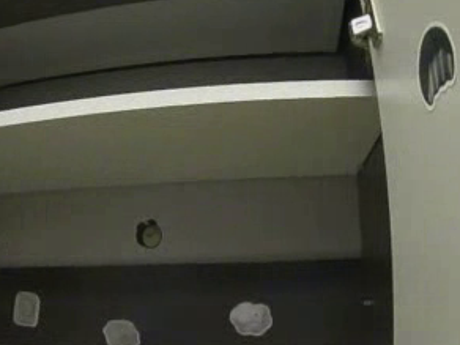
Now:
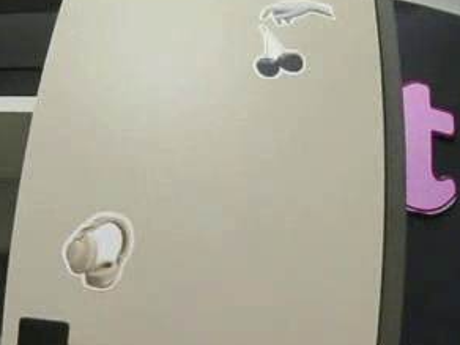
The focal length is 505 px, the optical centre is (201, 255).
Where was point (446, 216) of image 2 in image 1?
out of view
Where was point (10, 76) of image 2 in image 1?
[36, 87]
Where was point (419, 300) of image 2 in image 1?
out of view
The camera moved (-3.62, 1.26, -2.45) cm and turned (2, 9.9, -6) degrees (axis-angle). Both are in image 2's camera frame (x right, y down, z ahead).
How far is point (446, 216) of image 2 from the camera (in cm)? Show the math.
Match in image 1: out of view, so can't triangulate
Depth ≈ 80.3 cm
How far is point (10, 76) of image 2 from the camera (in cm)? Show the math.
Match in image 1: (36, 87)
Lens distortion: too large to triangulate
Depth ≈ 60.7 cm
